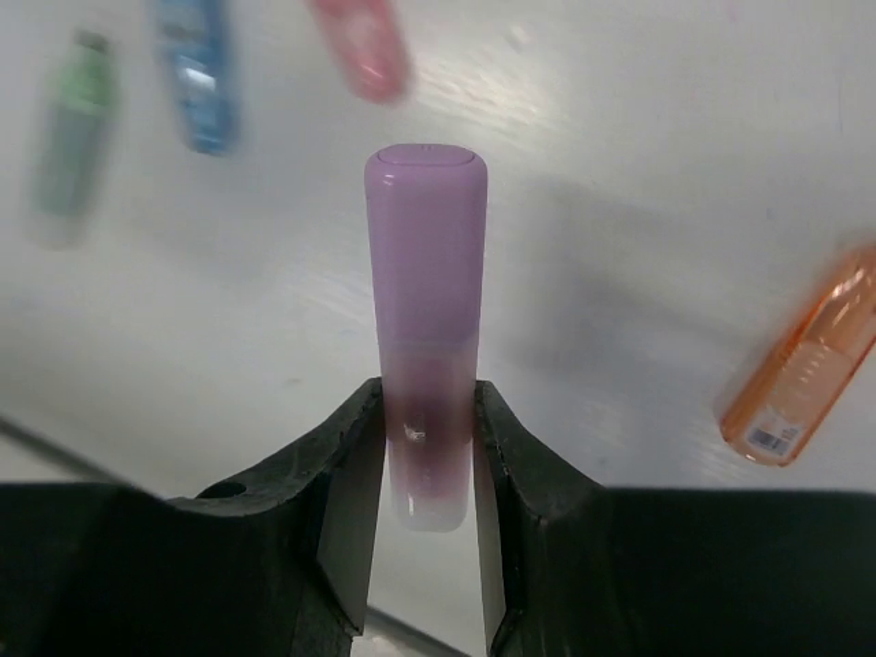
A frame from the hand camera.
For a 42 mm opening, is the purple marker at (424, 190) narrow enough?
yes

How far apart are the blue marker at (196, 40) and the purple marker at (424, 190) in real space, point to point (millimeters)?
165 mm

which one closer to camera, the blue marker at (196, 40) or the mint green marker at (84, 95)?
the blue marker

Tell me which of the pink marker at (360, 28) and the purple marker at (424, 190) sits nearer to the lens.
the purple marker

